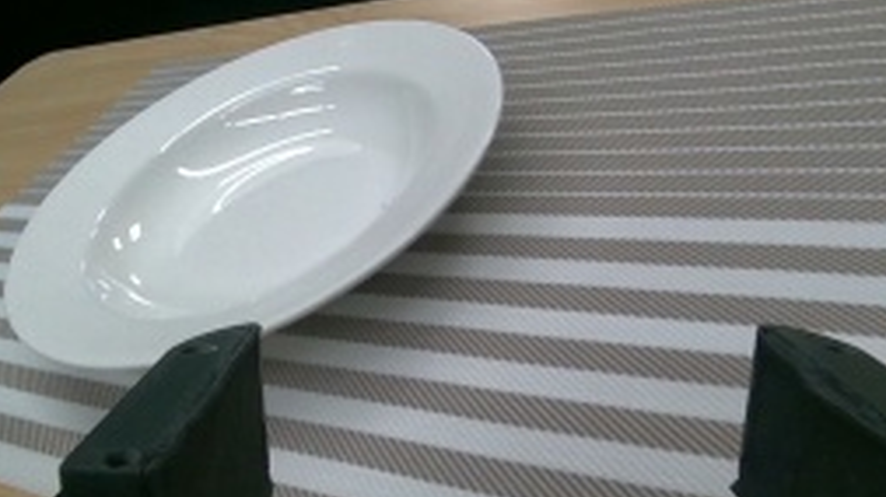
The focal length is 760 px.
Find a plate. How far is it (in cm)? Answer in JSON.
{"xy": [267, 183], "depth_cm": 34.7}
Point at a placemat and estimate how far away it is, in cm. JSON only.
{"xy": [502, 393], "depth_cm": 22.7}
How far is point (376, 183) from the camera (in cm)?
31.4
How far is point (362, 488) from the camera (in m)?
0.221
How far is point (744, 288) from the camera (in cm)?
22.4
